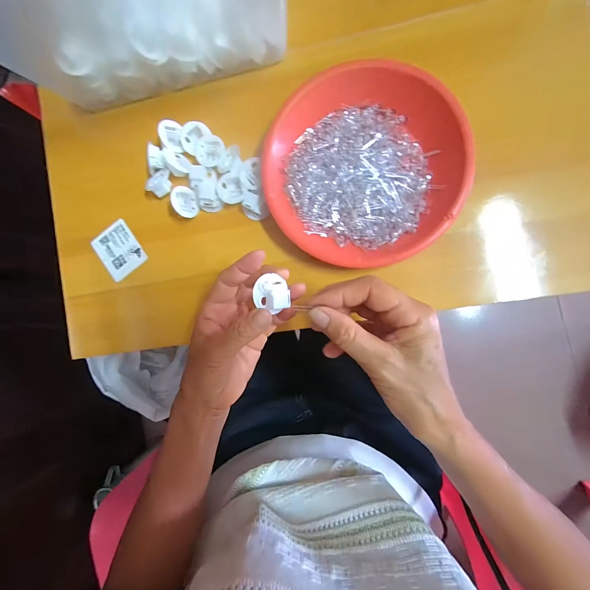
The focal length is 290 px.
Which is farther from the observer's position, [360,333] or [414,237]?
[414,237]

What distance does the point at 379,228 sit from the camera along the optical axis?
285 mm

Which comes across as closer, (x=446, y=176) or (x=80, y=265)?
(x=446, y=176)

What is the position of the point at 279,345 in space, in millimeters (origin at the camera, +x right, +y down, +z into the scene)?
(-22, 69, 390)

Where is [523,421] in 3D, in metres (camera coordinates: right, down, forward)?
(0.592, 0.328, 0.738)

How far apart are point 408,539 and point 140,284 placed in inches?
13.91

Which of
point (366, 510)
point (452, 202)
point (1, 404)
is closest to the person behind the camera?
point (366, 510)

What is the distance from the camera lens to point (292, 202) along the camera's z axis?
0.963 ft

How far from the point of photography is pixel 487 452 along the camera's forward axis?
0.647 ft

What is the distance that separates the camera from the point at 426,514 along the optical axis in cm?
31.2

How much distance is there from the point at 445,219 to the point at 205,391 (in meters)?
0.267

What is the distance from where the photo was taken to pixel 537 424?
0.720 m

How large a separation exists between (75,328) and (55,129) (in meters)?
0.246

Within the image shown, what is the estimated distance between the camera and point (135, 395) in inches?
22.73

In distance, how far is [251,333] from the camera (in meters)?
0.226

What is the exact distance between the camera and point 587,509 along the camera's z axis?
2.265ft

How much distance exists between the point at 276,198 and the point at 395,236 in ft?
0.407

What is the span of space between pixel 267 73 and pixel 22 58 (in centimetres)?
28.4

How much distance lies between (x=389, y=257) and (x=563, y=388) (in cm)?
76.2

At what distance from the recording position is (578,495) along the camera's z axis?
708 millimetres

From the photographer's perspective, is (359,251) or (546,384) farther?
(546,384)

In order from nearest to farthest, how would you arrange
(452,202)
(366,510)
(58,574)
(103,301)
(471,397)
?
(366,510), (452,202), (103,301), (58,574), (471,397)

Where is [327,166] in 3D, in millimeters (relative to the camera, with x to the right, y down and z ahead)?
(33, -130, 288)
